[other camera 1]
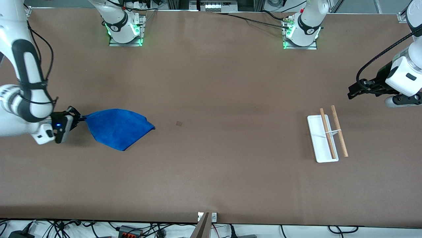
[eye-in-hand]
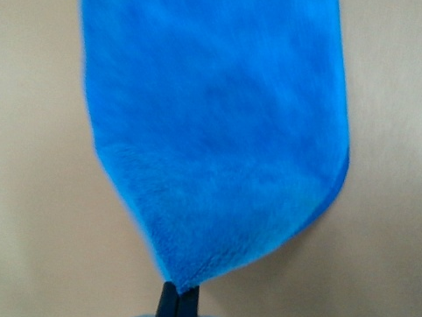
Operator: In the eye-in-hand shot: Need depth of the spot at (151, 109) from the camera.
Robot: About 269 mm
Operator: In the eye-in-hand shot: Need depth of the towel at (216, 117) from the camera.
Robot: About 246 mm
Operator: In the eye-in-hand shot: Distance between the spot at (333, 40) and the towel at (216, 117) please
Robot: About 89 mm
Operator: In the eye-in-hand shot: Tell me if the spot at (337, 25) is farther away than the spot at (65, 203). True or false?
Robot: False
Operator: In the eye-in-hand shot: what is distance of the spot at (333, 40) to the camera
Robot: About 211 mm
